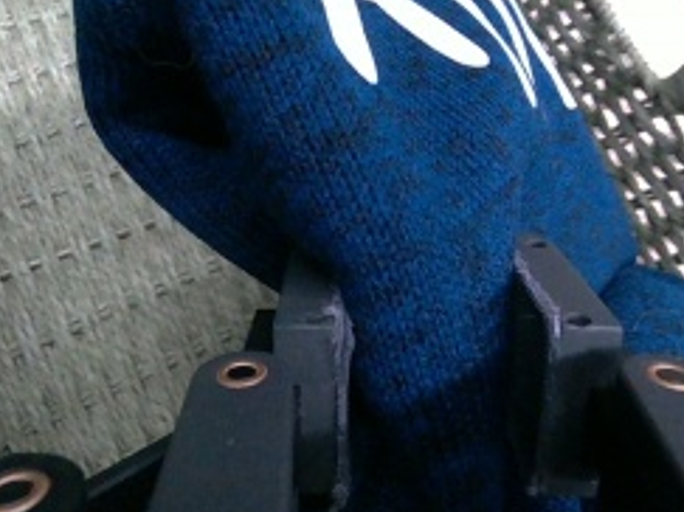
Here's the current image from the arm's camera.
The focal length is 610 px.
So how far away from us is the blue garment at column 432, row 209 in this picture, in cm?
8.9 cm.
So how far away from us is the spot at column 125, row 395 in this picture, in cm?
22.3 cm.
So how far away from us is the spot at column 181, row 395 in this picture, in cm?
22.6 cm.
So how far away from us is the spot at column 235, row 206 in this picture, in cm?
10.8 cm.
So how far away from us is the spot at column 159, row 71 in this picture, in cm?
10.1 cm.
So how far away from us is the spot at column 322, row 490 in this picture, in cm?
7.9 cm.
